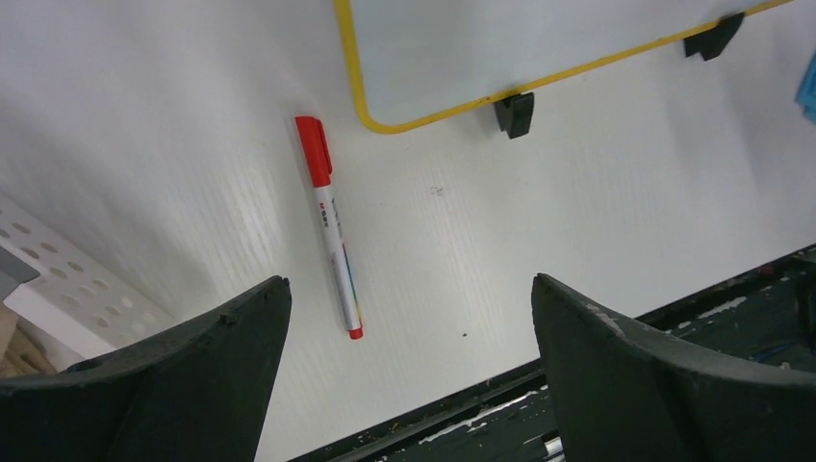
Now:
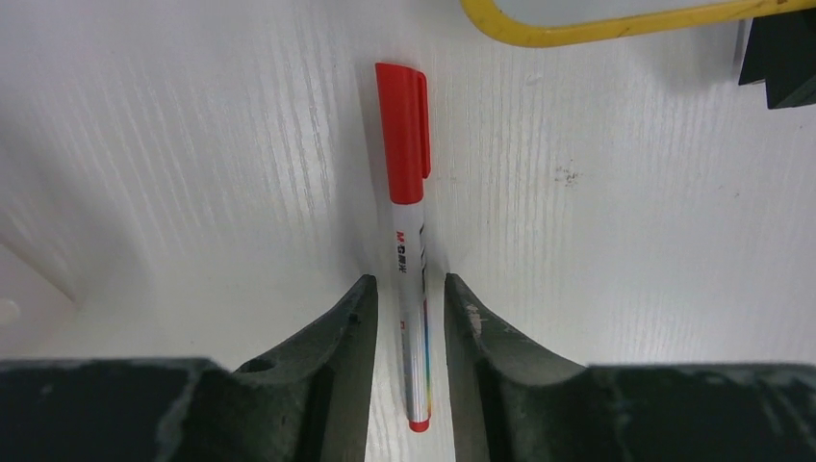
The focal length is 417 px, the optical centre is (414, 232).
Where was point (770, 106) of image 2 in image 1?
[509, 138]
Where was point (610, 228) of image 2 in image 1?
[468, 213]
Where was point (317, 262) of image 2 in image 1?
[315, 265]
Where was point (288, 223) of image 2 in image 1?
[296, 246]
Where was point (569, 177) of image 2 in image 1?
[438, 191]
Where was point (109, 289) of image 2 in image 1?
[194, 309]
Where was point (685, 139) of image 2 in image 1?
[489, 160]
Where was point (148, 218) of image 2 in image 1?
[217, 259]
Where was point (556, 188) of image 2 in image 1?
[434, 197]
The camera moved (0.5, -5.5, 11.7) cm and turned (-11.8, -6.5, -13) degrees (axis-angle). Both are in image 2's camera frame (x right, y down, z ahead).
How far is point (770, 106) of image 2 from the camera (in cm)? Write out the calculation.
Same point in image 1: (509, 138)
Lens distortion: small
Without the rotation = (509, 138) rotated by (11.8, 6.5, 13) degrees = (600, 70)
Disparity in x = 600 - 770 = -170 px
Pixels from centre = 600 - 414 = 186 px
Depth = (focal length * move right - pixels from centre * move ahead) / disparity = (417 * 0.5 - 186 * 11.7) / (-170) = (208.5 - 2176.2) / (-170) = -1967.7 / (-170) = 11.6 cm
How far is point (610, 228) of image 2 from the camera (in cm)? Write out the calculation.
Same point in image 1: (468, 213)
Lens distortion: small
Without the rotation = (468, 213) rotated by (11.8, 6.5, 13) degrees = (532, 143)
Disparity in y = 143 - 228 = -85 px
Pixels from centre = 143 - 232 = -89 px
Depth = (focal length * move down - pixels from centre * move ahead) / disparity = (417 * (-5.5) - (-89) * 11.7) / (-85) = (-2293.5 - (-1041.3)) / (-85) = -1252.2 / (-85) = 14.7 cm
